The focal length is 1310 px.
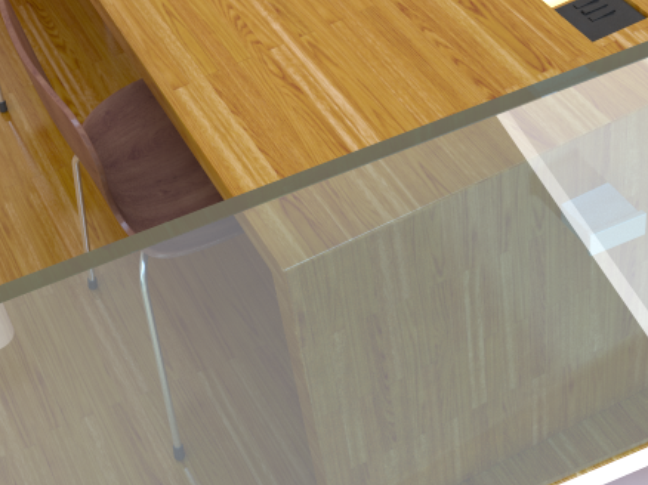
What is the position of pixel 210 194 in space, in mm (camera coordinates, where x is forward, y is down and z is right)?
(1965, -72, -170)

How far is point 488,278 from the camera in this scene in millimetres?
1620

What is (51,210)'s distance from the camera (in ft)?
8.24

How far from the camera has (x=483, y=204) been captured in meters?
1.52

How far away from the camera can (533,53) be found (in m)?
1.74

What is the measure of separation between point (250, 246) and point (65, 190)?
1.21 m

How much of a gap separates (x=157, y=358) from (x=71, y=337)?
0.38 ft

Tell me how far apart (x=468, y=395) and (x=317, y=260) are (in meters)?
0.40

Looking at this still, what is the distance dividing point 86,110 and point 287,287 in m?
1.34

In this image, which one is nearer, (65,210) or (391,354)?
(391,354)

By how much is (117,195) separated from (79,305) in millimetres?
605

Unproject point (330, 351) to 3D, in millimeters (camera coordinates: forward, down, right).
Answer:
(1593, 128, 7)

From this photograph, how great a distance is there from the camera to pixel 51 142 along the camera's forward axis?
8.68 ft

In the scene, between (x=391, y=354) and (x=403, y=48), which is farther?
(x=403, y=48)

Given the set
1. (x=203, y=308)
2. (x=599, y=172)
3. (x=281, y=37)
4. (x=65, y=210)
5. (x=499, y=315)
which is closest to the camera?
(x=203, y=308)

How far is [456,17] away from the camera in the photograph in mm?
1813

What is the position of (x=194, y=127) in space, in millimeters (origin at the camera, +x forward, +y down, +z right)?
(1720, -151, -170)

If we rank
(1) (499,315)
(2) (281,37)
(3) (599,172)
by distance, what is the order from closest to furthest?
(3) (599,172)
(1) (499,315)
(2) (281,37)

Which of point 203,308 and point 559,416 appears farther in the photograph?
point 559,416

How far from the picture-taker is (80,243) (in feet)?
8.02

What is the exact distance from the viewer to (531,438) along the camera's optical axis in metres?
1.90

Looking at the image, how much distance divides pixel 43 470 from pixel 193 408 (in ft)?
0.61

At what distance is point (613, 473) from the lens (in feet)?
6.72
